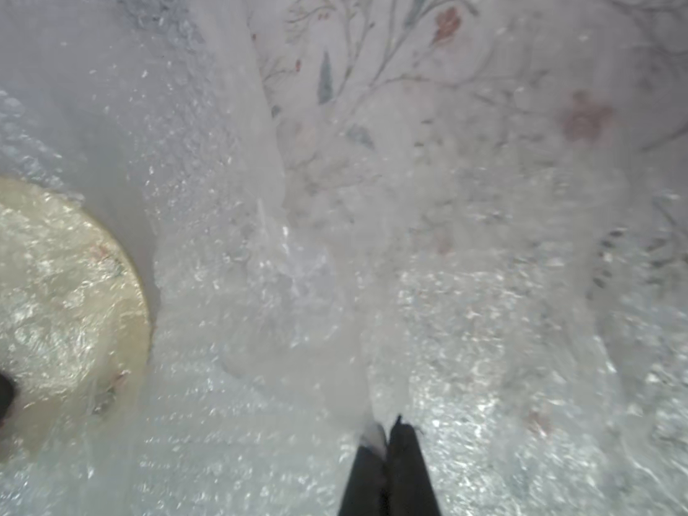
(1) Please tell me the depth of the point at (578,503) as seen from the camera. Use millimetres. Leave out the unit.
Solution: 167
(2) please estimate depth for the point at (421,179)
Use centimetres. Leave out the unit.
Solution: 20.3
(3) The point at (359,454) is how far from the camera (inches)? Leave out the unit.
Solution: 3.4
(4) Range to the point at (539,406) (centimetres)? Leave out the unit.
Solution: 17.3
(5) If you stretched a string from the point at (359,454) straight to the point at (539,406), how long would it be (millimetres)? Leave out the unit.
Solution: 120
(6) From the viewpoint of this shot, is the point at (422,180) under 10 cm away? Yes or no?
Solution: no
